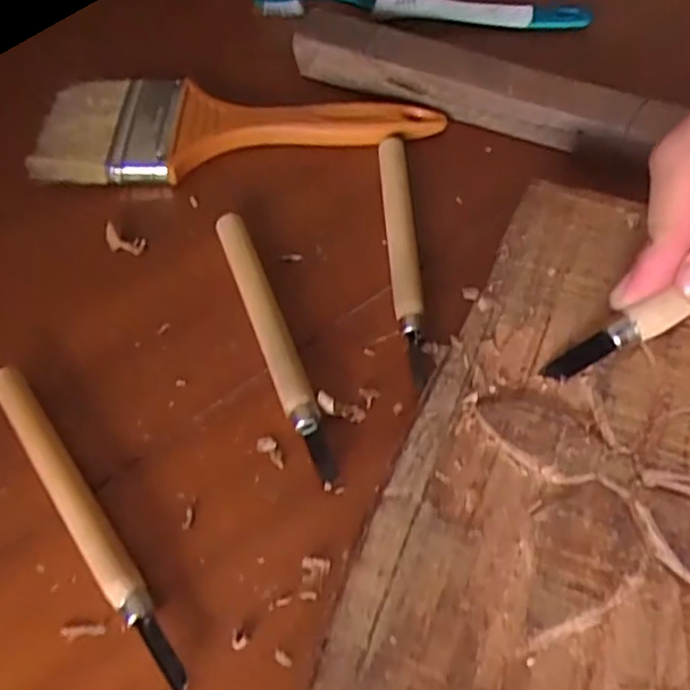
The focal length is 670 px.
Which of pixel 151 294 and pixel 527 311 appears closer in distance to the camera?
pixel 527 311

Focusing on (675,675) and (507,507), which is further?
(507,507)

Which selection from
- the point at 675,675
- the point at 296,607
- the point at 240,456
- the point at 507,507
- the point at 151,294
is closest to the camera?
the point at 675,675

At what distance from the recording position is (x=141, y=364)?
0.847 feet

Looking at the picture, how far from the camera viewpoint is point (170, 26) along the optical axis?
1.571 ft

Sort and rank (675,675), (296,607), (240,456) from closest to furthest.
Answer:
(675,675)
(296,607)
(240,456)

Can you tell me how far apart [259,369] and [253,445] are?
31 millimetres

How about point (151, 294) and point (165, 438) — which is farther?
point (151, 294)

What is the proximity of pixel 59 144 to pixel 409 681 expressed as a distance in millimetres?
276

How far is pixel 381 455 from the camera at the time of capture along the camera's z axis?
0.230 m

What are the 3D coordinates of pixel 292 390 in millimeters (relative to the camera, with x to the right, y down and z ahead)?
(-18, 16, 235)

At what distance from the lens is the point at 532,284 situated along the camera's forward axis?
0.221 meters

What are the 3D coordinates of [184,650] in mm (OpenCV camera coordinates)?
(-47, 90, 198)

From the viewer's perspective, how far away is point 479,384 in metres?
0.202

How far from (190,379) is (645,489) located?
15.9cm

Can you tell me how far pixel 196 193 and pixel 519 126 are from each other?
0.152 metres

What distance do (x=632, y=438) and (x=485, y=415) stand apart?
41mm

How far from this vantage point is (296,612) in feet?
0.664

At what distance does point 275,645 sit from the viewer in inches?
7.78

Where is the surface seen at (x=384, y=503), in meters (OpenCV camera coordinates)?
(0.010, 0.042, 0.180)

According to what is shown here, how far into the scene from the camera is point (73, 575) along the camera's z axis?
0.692 ft

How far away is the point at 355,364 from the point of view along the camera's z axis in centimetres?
25.2

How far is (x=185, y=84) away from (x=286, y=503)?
0.747ft
